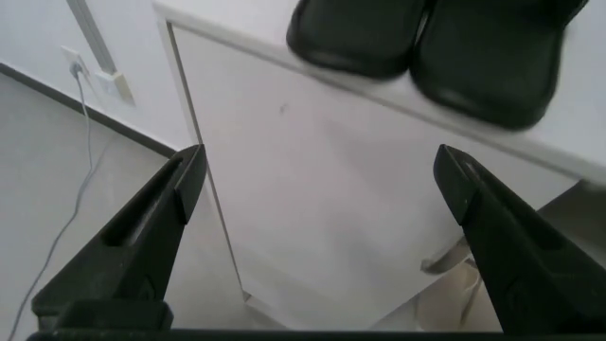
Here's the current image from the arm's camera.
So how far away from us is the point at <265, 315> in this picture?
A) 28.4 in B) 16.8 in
A) 28.4 in
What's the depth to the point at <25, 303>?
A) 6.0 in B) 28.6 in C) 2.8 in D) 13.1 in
B) 28.6 in
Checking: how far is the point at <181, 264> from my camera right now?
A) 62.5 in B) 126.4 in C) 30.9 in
C) 30.9 in
